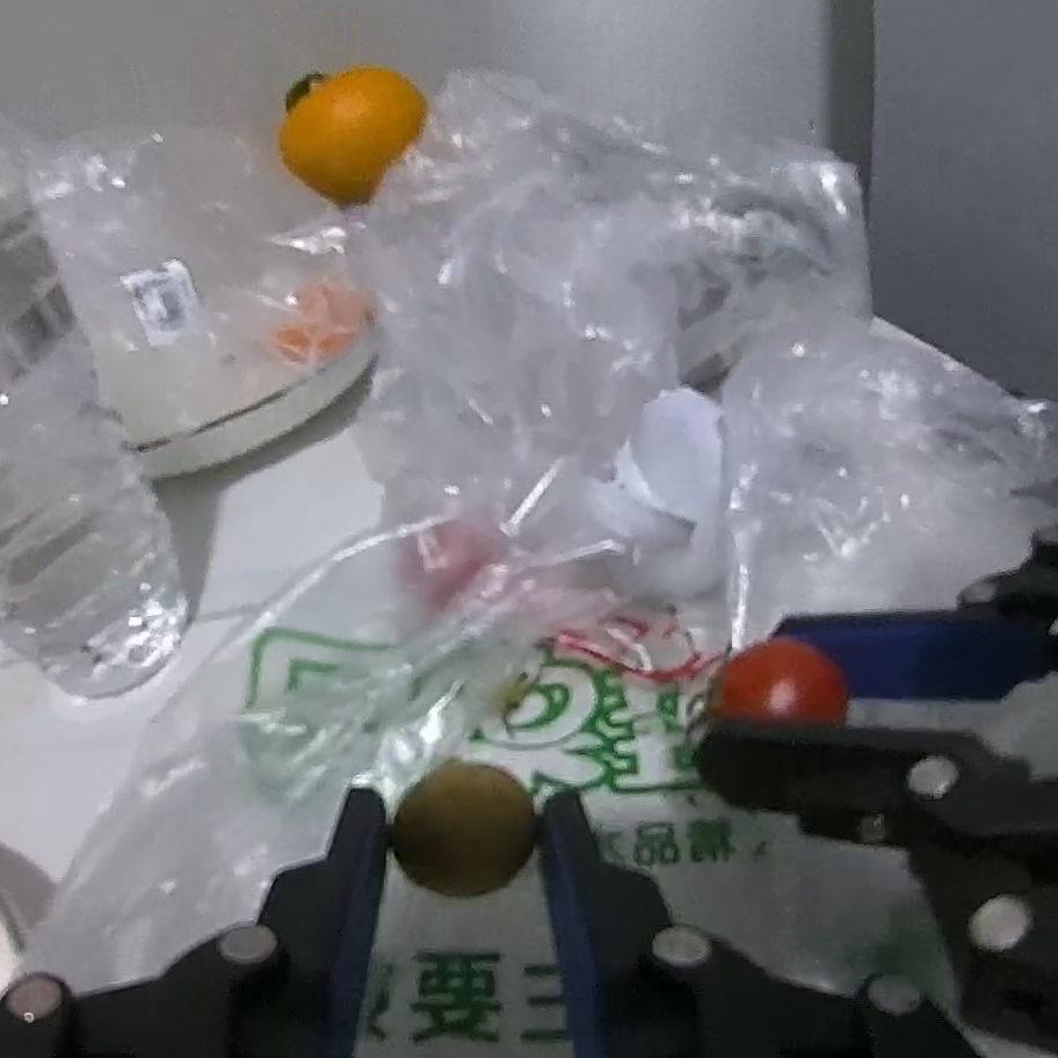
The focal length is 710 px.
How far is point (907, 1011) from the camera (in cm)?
6.1
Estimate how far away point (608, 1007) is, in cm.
7.2
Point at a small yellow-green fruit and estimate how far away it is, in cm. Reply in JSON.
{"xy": [464, 830], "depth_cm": 11.7}
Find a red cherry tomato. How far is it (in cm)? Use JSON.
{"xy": [780, 681], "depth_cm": 12.2}
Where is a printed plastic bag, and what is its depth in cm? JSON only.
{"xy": [464, 1000], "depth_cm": 14.4}
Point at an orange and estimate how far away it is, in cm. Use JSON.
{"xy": [350, 144], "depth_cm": 33.9}
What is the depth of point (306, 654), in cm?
18.1
